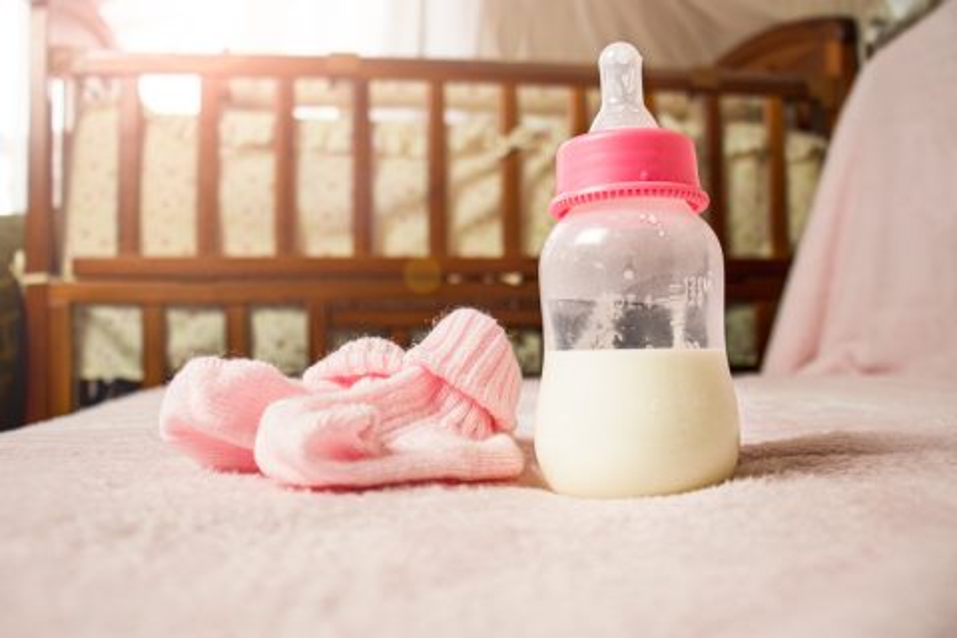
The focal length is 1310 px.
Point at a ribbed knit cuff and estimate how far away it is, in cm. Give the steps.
Pixel: (473, 361)
Edges: (439, 321), (515, 423)
Apparent span = √((515 − 439)² + (423 − 321)²) = 127 px
True span ≈ 4.5 cm
Distance = focal length × true span ÷ apparent span = 1310 × 4.5 ÷ 127 = 46.4 cm
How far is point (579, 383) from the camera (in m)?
0.410
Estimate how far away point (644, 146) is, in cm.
39.9
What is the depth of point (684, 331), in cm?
45.9
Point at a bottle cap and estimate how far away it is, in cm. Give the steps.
Pixel: (625, 146)
Edges: (615, 42), (631, 196)
Apparent span = √((631 − 615)² + (196 − 42)²) = 155 px
True span ≈ 4.8 cm
Distance = focal length × true span ÷ apparent span = 1310 × 4.8 ÷ 155 = 40.6 cm
